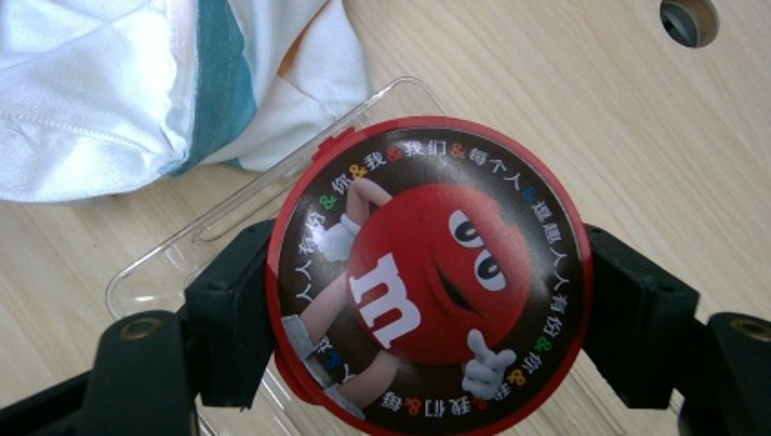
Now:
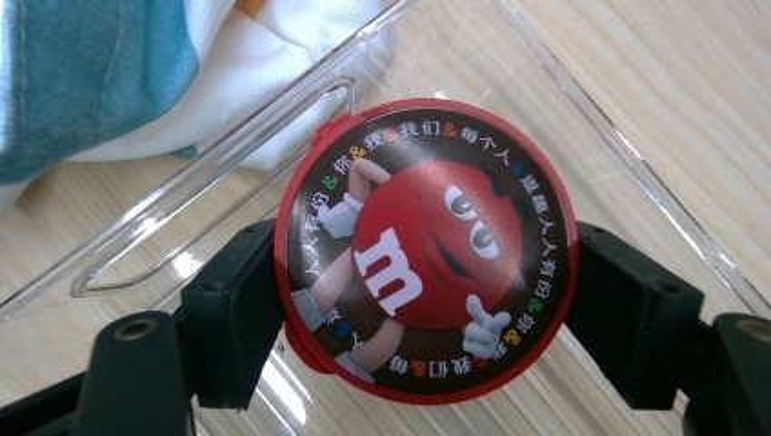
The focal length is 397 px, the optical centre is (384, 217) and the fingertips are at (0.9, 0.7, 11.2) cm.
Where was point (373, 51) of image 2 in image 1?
[370, 112]
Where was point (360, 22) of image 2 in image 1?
[353, 85]
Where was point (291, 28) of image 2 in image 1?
[308, 86]
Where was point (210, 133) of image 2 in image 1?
[251, 150]
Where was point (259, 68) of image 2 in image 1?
[287, 111]
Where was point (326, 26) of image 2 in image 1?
[331, 87]
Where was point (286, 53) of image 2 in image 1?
[305, 103]
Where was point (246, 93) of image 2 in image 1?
[278, 127]
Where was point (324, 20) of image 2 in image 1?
[330, 83]
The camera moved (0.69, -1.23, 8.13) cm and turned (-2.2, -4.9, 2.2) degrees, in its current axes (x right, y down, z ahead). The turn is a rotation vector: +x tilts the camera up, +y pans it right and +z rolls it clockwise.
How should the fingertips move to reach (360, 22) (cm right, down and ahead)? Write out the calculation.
Match in image 1: (353, 85)
Lens distortion: small
With the camera's turn undone = (353, 85) rotated by (2.2, 4.9, -2.2) degrees = (381, 69)
Parallax in y = 69 - 22 = 47 px
Pixels from centre = 69 - 217 = -148 px
Depth = (focal length * move down - pixels from centre * move ahead) / parallax = (397 * (-1.23) - (-148) * 8.13) / 47 = (-488.31 - (-1203.24)) / 47 = 714.93 / 47 = 15.2 cm
Right of the camera = (x - centre x) * depth / focal length = (360 - 384) * 15.2 / 397 = -0.9 cm
Down from the camera = (y - centre y) * depth / focal length = (22 - 217) * 15.2 / 397 = -7.5 cm
From the fingertips = (right, down, depth) - fingertips = (-0.9, -7.5, 15.2) - (0.9, 0.7, 11.2) = (-1.8, -8.2, 4.0) cm
Is that point where the fingertips would close? no
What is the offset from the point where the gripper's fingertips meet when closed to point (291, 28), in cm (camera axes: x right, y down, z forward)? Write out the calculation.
Match in image 1: (308, 86)
Lens distortion: small
With the camera's turn undone = (308, 86) rotated by (2.2, 4.9, -2.2) degrees = (337, 73)
Parallax in x = 337 - 291 = 46 px
Pixels from centre = 337 - 384 = -47 px
Depth = (focal length * move right - pixels from centre * move ahead) / parallax = (397 * 0.69 - (-47) * 8.13) / 46 = (273.93 - (-382.11)) / 46 = 656.04 / 46 = 14.3 cm
Right of the camera = (x - centre x) * depth / focal length = (291 - 384) * 14.3 / 397 = -3.3 cm
Down from the camera = (y - centre y) * depth / focal length = (28 - 217) * 14.3 / 397 = -6.8 cm
From the fingertips = (right, down, depth) - fingertips = (-3.3, -6.8, 14.3) - (0.9, 0.7, 11.2) = (-4.2, -7.5, 3.1) cm
Is that point where the fingertips would close? no
